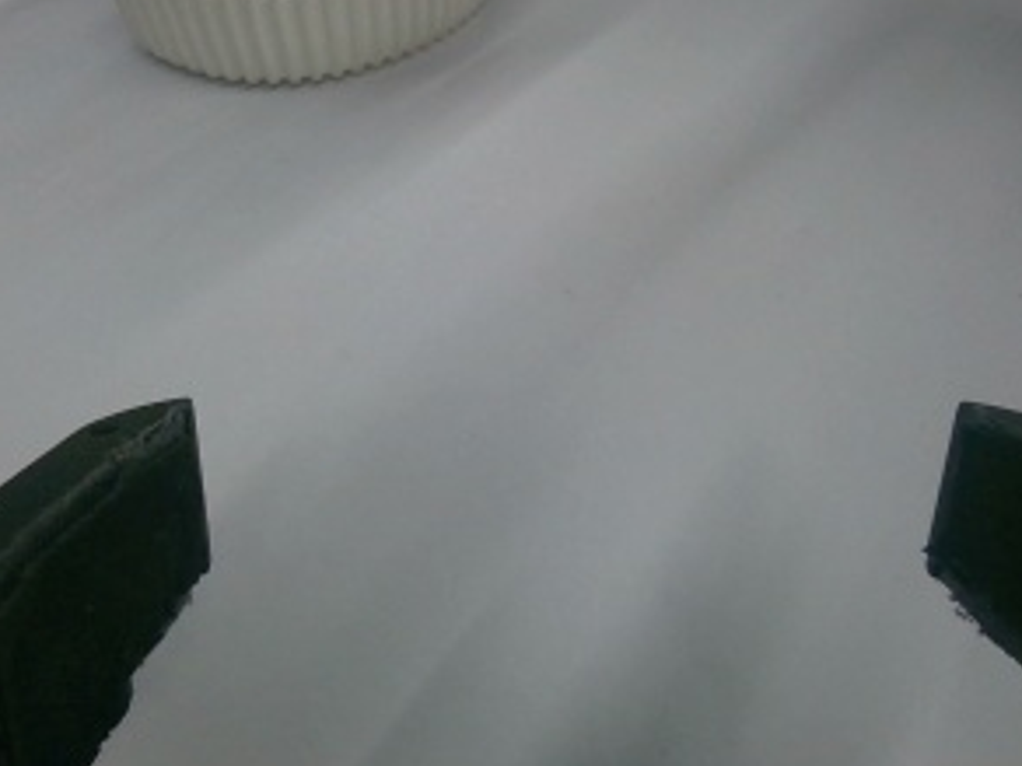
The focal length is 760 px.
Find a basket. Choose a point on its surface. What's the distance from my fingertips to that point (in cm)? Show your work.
Where the fingertips would meet: at (569, 421), depth ~ 11.2 cm
Basket: at (302, 15), depth ~ 23.5 cm
Ahead = object depth - fingertip depth = 23.5 - 11.2 = 12.3 cm
Right of the fingertips ~ -7.1 cm
Down from the fingertips ~ -11.9 cm
Straight-line distance = sqrt(ahead**2 + right**2 + down**2) = sqrt(12.3**2 + (-7.1)**2 + (-11.9)**2) = 18.5 cm
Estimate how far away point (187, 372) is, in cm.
17.7
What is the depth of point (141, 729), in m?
0.127
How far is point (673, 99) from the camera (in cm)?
25.4
